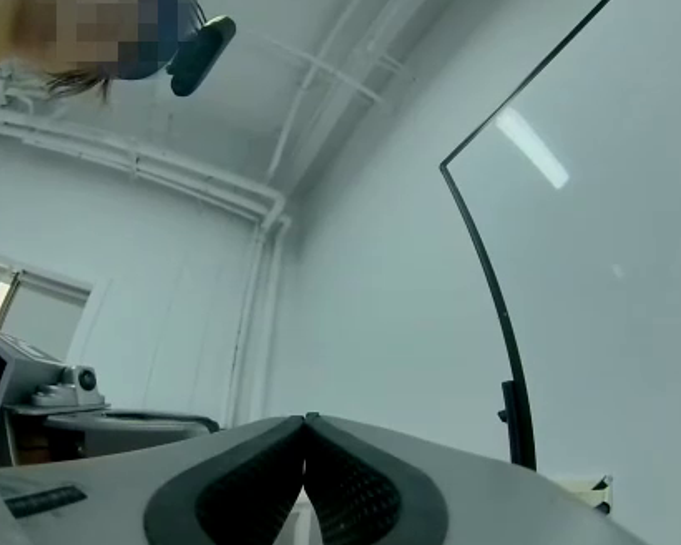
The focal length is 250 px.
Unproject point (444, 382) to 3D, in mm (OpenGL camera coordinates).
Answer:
(326, -334, -716)

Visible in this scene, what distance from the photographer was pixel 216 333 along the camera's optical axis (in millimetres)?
1425

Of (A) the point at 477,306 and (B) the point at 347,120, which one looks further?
(B) the point at 347,120

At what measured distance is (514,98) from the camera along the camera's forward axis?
41.9 cm

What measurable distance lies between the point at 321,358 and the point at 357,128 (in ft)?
5.48

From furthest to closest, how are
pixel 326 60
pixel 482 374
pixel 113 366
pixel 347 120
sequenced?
1. pixel 347 120
2. pixel 326 60
3. pixel 113 366
4. pixel 482 374

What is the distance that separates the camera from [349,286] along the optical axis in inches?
52.17

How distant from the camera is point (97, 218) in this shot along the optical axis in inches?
50.03

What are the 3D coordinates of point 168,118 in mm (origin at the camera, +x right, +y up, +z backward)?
(-1428, 1357, -1685)

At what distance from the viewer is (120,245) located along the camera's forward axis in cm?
130.3

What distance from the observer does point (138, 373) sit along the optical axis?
1.06 metres

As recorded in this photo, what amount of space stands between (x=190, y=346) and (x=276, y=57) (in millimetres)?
2071

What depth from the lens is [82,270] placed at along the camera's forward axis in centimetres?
109.2

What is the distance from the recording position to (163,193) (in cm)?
164.7

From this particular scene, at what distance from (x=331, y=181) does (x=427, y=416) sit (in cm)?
174.3

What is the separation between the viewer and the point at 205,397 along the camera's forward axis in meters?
1.21

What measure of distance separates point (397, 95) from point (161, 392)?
2266 mm

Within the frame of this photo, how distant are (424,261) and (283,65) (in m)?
1.74

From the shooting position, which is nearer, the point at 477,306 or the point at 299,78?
the point at 477,306

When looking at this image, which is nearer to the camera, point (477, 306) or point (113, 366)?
point (477, 306)

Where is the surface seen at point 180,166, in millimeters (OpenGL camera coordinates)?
(-1136, 787, -1535)

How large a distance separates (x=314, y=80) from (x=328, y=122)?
0.34 m

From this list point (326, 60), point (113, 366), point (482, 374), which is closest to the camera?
point (482, 374)
